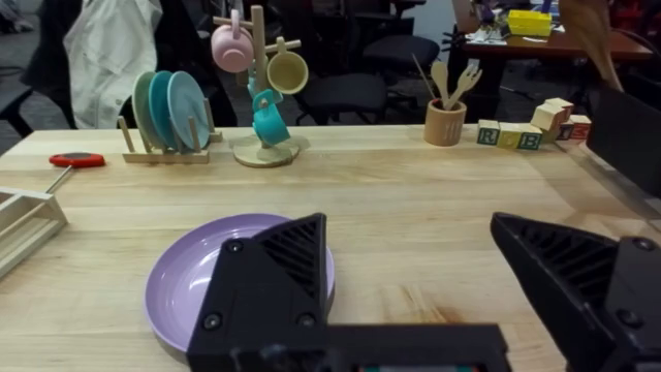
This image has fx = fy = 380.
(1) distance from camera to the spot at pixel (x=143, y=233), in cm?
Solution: approximately 44.6 centimeters
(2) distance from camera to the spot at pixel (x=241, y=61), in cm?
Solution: approximately 50.7 centimeters
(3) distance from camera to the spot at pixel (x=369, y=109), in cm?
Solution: approximately 188.2 centimeters
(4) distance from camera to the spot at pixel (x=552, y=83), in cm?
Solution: approximately 312.8 centimeters
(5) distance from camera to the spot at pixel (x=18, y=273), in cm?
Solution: approximately 39.6 centimeters
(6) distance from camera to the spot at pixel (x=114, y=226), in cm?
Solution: approximately 45.5 centimeters
